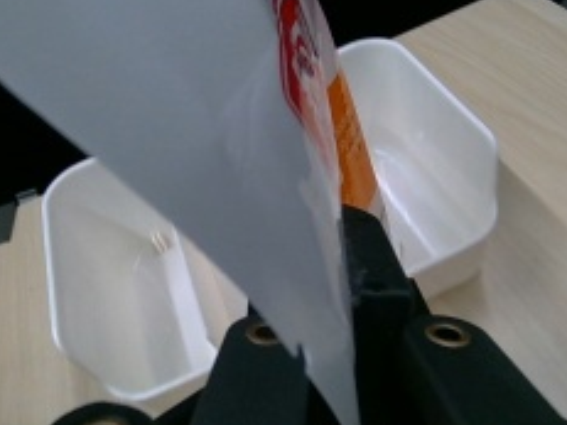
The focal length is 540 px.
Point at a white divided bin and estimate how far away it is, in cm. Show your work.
Pixel: (430, 141)
Opposite edges: (403, 48), (467, 278)
Span in the image = √((467 - 403)² + (278 - 48)²) = 239 px
Physical span ≈ 13.9 cm
Depth = focal length × physical span / span in the image = 540 × 13.9 / 239 = 31.4 cm
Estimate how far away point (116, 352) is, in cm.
30.3
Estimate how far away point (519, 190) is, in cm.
34.8
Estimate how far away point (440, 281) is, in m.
0.293
